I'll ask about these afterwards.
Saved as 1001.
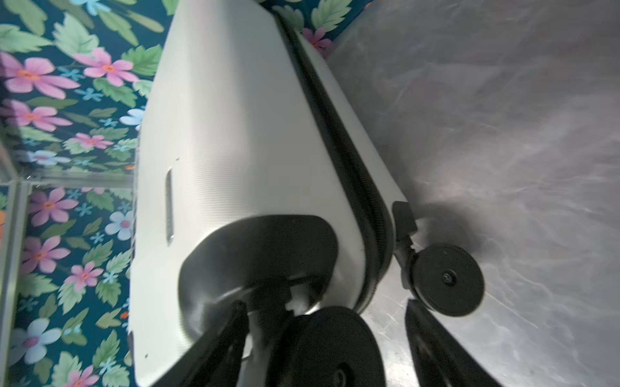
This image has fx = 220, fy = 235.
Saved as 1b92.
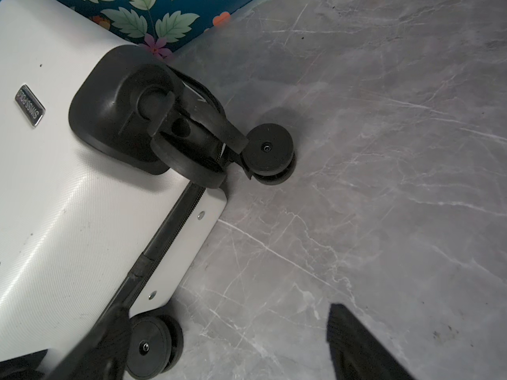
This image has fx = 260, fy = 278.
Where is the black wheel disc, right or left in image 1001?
right
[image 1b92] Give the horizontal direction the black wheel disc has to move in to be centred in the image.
right
